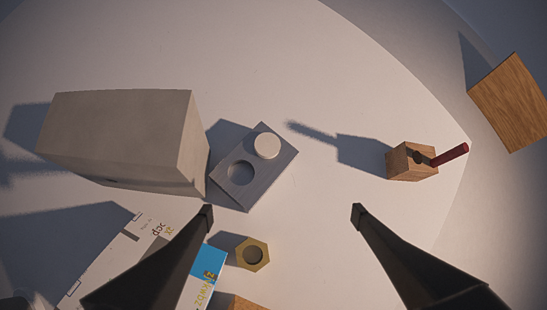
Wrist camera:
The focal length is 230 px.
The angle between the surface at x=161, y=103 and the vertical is 90°.
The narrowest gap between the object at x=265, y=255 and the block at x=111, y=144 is 7.3 cm.
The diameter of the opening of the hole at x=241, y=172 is 3.2 cm.
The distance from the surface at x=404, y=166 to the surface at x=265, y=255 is 22.4 cm.
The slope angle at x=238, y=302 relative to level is 90°.
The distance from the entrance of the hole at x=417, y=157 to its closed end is 1.2 cm.
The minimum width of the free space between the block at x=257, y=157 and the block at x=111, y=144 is 0.5 cm.
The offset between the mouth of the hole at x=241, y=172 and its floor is 1.5 cm.
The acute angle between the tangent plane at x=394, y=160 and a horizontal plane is 90°.
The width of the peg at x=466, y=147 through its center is 1.5 cm.
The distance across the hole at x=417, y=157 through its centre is 2.2 cm.
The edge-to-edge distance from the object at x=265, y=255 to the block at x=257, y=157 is 3.0 cm.
